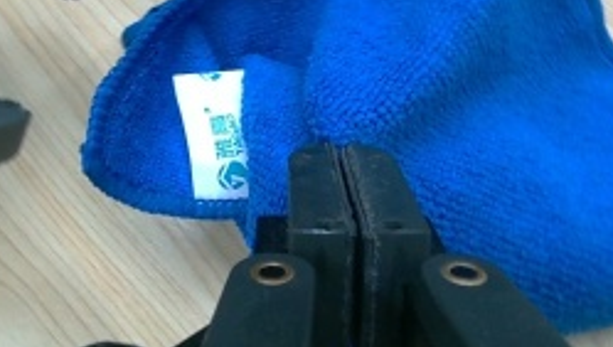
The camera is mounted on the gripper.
(1) how much behind the point at x=114, y=333 is the point at x=62, y=84
(in millimeters)
Solution: 48 millimeters.
(2) What's the range from the camera to the point at x=203, y=183, in millimeters?
Solution: 138 millimeters.
(3) Out of the point at x=587, y=271 and the point at x=604, y=222, which is closer in?
Solution: The point at x=587, y=271.
(4) How far does the point at x=146, y=97 sit from the point at x=43, y=299, in millimeters?
Solution: 73 millimeters.
